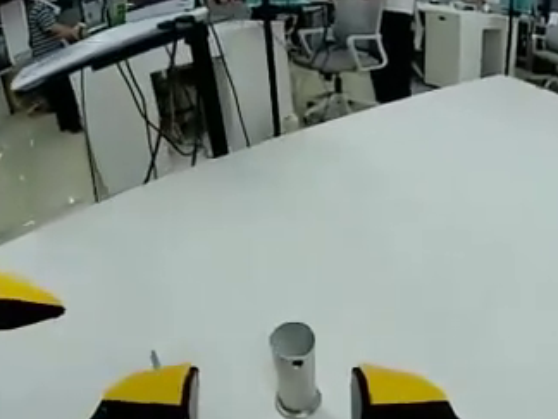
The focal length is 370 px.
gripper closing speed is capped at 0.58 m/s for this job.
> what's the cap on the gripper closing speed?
0.58 m/s
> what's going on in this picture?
a gripper with yellow and black fingers is over a white table with a metal cylinder standing on it, and there's an office or lab space behind.
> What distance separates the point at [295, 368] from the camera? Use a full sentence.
Relative to the camera, the point at [295, 368] sits at a depth of 6 inches.
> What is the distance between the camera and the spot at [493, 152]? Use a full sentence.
The depth of the spot at [493, 152] is 16 inches.
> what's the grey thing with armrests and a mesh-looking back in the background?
it's an office chair.
